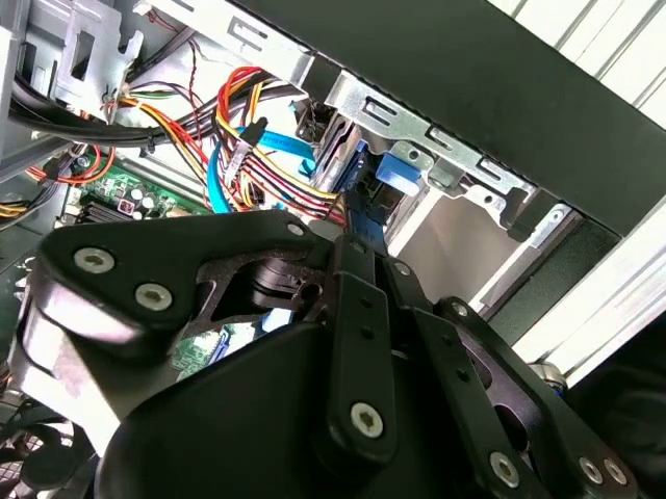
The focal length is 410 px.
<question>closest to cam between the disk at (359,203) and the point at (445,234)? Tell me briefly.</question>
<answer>the disk at (359,203)</answer>
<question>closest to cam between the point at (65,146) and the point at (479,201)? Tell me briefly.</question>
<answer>the point at (479,201)</answer>
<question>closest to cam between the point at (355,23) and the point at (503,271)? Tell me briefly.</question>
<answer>the point at (355,23)</answer>
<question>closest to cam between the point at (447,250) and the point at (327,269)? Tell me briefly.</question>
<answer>the point at (327,269)</answer>
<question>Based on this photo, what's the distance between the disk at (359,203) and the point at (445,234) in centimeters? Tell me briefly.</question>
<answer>They're about 13.8 centimeters apart.</answer>
